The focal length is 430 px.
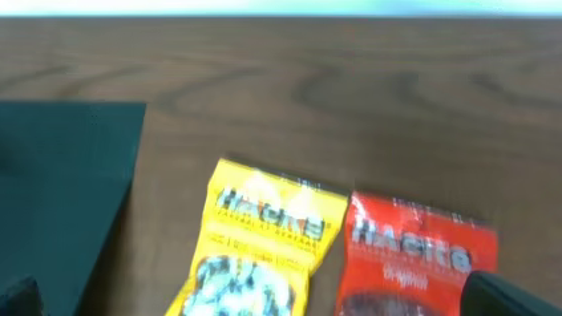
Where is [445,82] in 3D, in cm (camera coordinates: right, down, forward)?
(15.3, -7.1, 41.7)

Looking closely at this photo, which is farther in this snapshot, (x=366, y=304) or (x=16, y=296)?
(x=366, y=304)

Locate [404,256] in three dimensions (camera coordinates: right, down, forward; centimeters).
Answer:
(9.1, 7.4, 33.3)

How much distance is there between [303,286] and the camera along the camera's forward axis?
327mm

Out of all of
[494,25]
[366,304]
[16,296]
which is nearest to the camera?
[16,296]

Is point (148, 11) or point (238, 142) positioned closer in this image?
point (238, 142)

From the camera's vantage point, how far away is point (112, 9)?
465 millimetres

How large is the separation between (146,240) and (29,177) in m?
0.133

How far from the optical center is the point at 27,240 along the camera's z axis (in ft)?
1.098

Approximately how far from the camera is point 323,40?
0.438 meters

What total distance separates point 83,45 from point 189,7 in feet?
0.402

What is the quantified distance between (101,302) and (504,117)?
0.386 m

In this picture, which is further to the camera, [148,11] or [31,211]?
[148,11]

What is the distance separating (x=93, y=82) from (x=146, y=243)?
181 mm

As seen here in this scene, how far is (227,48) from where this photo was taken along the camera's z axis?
1.438ft

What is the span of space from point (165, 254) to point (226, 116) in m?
0.139

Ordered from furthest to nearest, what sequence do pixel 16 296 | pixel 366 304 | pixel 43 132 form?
1. pixel 43 132
2. pixel 366 304
3. pixel 16 296

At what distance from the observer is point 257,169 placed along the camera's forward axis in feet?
1.273

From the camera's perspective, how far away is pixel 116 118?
41.0cm

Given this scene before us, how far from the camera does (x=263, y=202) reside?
359 mm

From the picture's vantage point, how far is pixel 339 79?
1.383 ft

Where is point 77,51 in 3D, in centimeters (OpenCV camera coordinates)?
(-21.9, -11.5, 44.3)

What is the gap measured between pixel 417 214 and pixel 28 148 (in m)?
0.362
